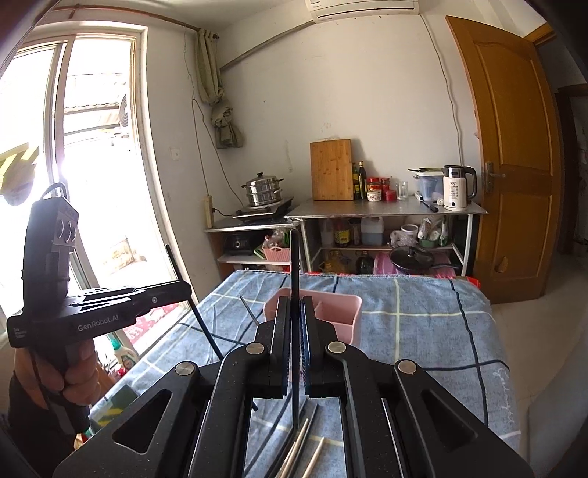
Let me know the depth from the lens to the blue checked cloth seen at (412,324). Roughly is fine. 418 millimeters.
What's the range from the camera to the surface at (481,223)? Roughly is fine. 1008 millimeters.
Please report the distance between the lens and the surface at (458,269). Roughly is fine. 1123 millimeters.
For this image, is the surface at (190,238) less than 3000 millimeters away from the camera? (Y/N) Y.
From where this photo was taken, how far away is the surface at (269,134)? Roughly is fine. 1650 millimeters.
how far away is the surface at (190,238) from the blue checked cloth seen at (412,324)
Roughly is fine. 1460 millimeters.
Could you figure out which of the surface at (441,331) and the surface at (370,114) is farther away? The surface at (370,114).
